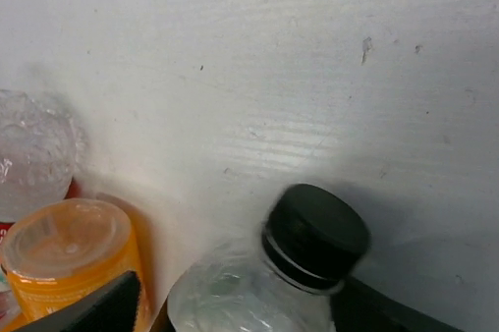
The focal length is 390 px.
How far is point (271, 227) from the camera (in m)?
0.12
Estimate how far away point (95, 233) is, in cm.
18.9
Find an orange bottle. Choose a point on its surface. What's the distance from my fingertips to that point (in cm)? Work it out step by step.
Where the fingertips would meet: pixel (234, 271), depth: about 14.9 cm
Orange bottle: pixel (73, 253), depth: about 18.0 cm
Forward = object depth - fingertip depth = 18.0 - 14.9 = 3.1 cm
Right of the fingertips: about -7.5 cm
Down from the fingertips: about -0.5 cm
Straight-line distance = sqrt(forward^2 + right^2 + down^2) = sqrt(3.1^2 + (-7.5)^2 + (-0.5)^2) = 8.1 cm
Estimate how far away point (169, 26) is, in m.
0.15
